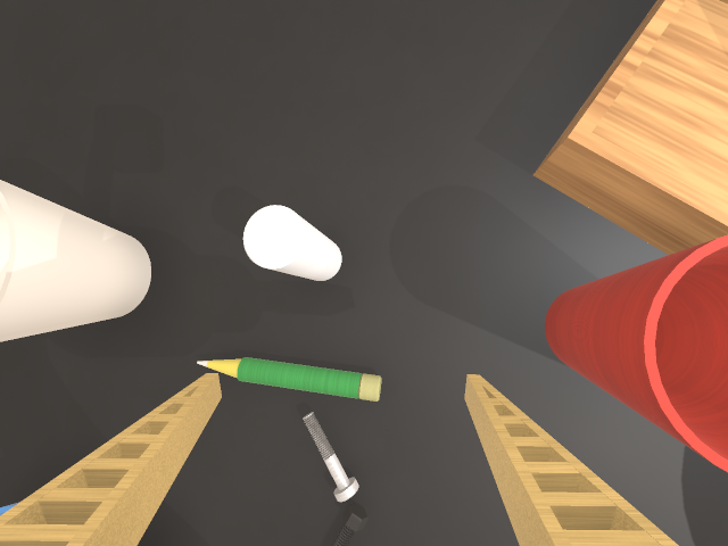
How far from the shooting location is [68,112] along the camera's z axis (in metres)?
0.274

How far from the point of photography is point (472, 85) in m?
0.228

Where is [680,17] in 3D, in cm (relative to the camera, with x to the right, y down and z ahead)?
(19.5, -15.7, 21.0)

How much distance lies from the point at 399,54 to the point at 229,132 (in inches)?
5.29

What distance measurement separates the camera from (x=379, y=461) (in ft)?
0.703

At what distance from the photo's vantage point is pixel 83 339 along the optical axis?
0.830 feet

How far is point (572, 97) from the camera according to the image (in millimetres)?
218

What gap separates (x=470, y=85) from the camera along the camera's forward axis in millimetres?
228

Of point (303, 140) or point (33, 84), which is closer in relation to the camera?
point (303, 140)

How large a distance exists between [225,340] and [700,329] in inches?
10.44

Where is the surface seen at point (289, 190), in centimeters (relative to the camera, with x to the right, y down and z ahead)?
(-5.3, -5.8, 24.0)

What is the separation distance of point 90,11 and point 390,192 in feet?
0.971

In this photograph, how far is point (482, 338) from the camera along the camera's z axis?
212mm

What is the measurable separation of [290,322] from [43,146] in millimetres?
252

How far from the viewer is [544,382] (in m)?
0.205

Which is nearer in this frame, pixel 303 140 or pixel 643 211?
pixel 643 211
